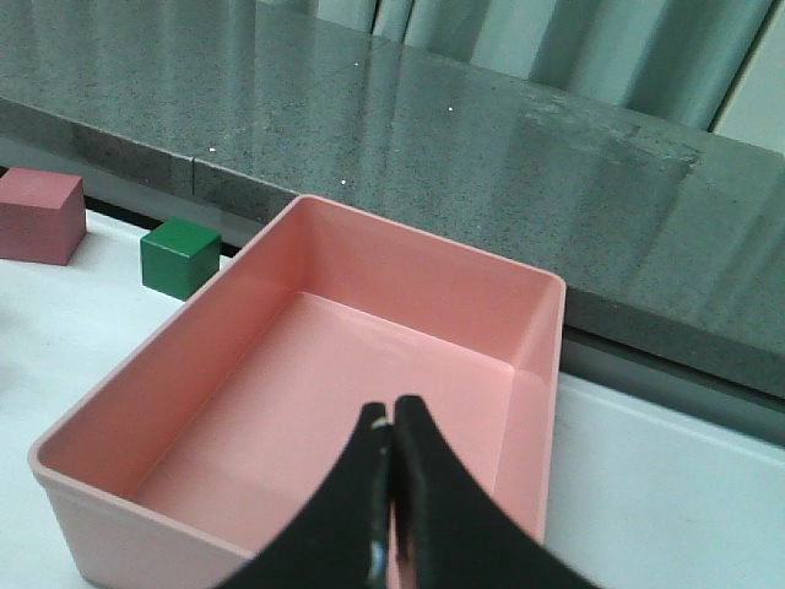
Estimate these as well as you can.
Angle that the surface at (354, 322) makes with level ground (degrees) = 1
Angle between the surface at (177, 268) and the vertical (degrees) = 1
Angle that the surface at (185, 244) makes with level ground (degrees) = 1
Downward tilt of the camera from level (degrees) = 36
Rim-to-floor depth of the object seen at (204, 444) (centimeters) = 9.6
